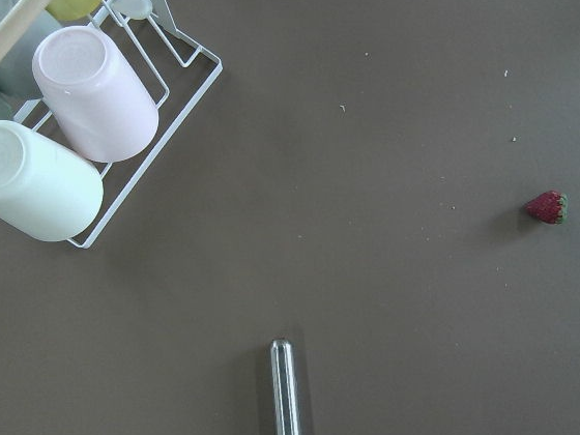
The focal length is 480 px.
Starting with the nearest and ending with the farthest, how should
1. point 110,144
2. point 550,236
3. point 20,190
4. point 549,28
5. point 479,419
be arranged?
point 20,190, point 110,144, point 479,419, point 550,236, point 549,28

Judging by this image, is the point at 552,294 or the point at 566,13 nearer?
the point at 552,294

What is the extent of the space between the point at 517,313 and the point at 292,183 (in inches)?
9.96

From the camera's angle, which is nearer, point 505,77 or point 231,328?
point 231,328

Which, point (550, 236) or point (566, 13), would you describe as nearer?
point (550, 236)

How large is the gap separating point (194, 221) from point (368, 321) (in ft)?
0.636

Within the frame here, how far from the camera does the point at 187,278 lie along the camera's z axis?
0.459 meters

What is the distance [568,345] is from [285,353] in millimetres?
276

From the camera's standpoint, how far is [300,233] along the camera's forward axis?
1.543ft

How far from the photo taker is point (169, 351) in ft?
1.470

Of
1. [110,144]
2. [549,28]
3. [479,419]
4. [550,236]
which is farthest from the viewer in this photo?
[549,28]

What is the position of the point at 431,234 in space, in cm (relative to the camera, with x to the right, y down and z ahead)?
(14.0, 1.7, 47.6)

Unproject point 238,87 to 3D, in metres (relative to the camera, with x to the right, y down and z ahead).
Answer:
(-0.052, -0.131, 0.490)

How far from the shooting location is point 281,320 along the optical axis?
457 millimetres

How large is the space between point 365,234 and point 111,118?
25.4 centimetres

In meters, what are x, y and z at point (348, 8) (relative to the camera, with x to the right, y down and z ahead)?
(0.061, -0.218, 0.508)

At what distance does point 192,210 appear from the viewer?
1.540ft

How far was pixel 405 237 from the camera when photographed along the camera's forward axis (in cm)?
47.4

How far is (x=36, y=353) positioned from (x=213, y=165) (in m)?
0.241

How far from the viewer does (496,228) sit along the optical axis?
0.479 m

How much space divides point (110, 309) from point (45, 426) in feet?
0.389

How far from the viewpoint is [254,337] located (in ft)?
1.488

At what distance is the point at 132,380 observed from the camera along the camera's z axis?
443 millimetres
